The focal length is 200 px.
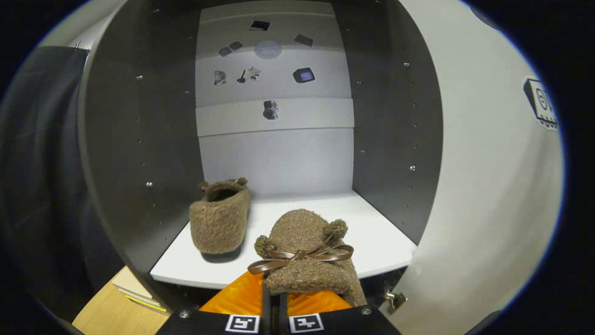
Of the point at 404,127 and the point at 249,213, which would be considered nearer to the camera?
the point at 404,127

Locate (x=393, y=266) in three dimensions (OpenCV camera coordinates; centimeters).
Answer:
(11.3, 12.3, 17.8)

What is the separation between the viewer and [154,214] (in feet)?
0.641

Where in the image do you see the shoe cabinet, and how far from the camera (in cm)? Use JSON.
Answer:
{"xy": [133, 135], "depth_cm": 16.6}

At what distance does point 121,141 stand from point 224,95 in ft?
0.859

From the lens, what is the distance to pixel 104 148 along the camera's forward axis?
11.8 cm

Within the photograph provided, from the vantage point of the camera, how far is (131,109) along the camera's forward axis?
15.7cm

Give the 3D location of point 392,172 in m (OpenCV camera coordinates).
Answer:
(0.141, 0.007, 0.272)

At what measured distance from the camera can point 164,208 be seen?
221mm

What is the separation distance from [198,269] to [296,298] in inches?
5.70

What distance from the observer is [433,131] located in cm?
17.5

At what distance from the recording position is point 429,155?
0.186m

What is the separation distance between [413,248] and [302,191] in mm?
276

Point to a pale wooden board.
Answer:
(121, 318)

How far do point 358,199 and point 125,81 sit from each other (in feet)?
1.429

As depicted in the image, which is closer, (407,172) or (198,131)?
(407,172)

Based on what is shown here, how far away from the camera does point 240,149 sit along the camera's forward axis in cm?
39.2

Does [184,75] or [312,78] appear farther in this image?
[312,78]

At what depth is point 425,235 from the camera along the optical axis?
169 mm

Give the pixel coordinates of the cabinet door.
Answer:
[473,197]

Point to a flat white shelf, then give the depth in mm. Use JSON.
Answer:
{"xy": [382, 239], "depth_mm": 231}
